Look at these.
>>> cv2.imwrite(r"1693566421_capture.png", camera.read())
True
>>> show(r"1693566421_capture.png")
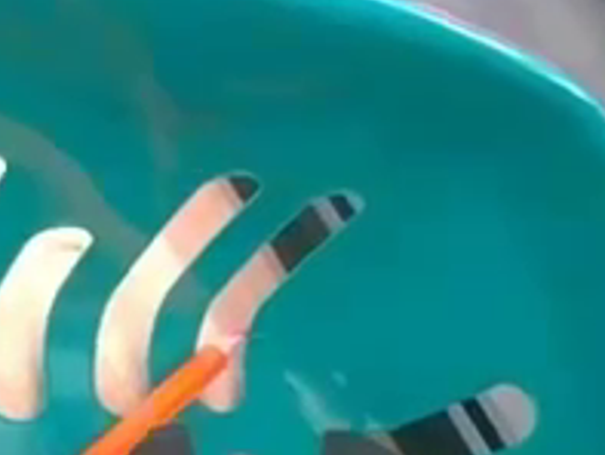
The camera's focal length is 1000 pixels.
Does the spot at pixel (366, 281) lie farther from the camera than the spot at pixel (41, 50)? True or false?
True
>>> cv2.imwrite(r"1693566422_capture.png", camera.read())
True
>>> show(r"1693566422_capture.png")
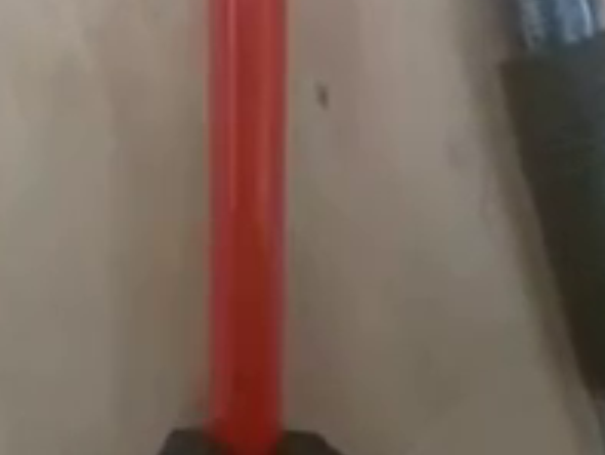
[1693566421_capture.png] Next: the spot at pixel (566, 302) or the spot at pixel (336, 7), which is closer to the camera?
The spot at pixel (336, 7)
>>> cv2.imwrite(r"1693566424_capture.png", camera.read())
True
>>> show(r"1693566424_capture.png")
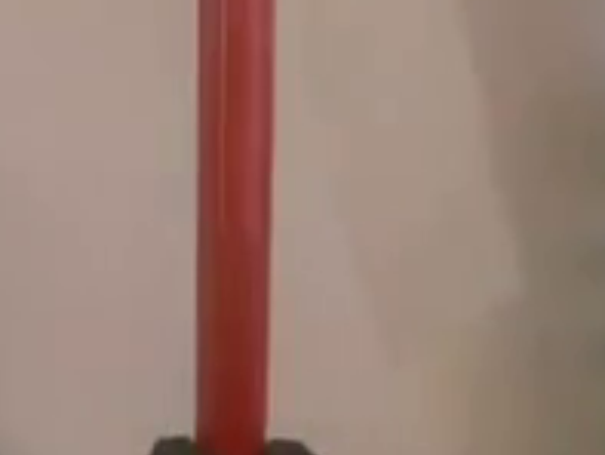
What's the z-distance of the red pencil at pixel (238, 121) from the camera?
0.094 meters
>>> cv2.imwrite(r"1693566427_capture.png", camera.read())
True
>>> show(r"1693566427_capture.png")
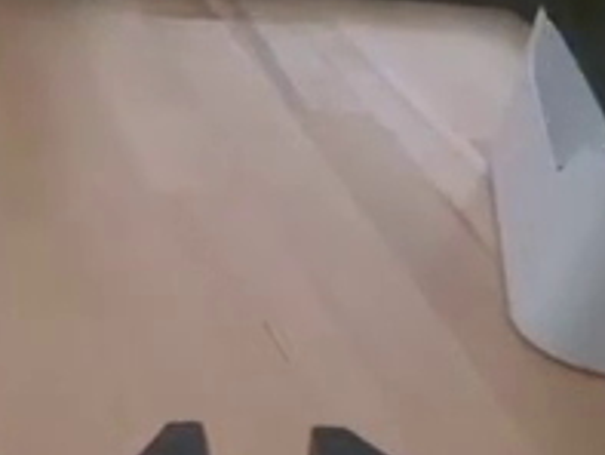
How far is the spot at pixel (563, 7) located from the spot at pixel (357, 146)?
0.140 meters
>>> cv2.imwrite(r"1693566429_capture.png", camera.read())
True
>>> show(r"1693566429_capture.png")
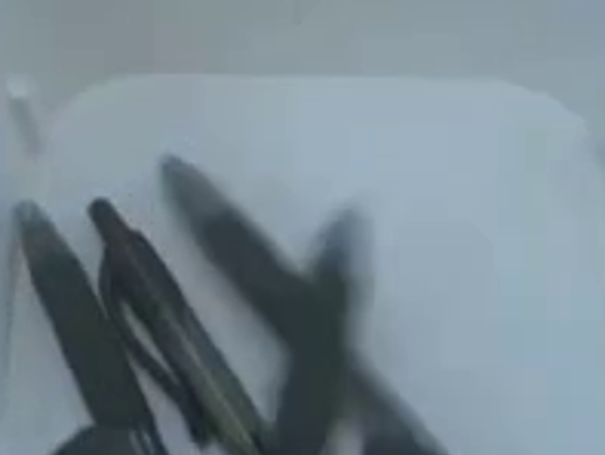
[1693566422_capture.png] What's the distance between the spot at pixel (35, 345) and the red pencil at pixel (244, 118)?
0.029 meters
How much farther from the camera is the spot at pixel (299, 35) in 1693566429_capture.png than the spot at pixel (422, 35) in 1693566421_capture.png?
0.042 meters
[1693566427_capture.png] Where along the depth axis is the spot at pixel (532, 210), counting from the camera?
0.423 meters
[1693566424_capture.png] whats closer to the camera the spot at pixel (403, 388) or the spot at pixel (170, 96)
The spot at pixel (170, 96)
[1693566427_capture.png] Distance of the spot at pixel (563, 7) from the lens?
0.399 meters
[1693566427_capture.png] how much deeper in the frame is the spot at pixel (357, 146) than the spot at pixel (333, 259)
0.096 meters
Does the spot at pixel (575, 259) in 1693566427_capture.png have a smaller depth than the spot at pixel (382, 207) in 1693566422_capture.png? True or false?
False
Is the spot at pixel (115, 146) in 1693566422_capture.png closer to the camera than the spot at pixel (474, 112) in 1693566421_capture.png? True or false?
True
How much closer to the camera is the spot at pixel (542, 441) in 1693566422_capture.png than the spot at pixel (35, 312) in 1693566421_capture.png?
0.096 meters
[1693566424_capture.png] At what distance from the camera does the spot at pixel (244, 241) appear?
0.095 meters
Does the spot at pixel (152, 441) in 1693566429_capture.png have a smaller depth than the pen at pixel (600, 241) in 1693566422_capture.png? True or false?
False
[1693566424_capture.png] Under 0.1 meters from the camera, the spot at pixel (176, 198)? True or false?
False
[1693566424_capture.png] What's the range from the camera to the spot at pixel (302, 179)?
0.241 meters
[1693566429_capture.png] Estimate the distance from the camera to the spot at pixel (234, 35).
0.219 meters
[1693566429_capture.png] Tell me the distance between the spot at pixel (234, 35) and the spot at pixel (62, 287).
0.065 meters
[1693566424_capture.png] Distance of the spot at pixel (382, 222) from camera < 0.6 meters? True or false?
True
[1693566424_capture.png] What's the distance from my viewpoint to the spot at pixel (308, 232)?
0.242 meters
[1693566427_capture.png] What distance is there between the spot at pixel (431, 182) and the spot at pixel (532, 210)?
0.085 meters
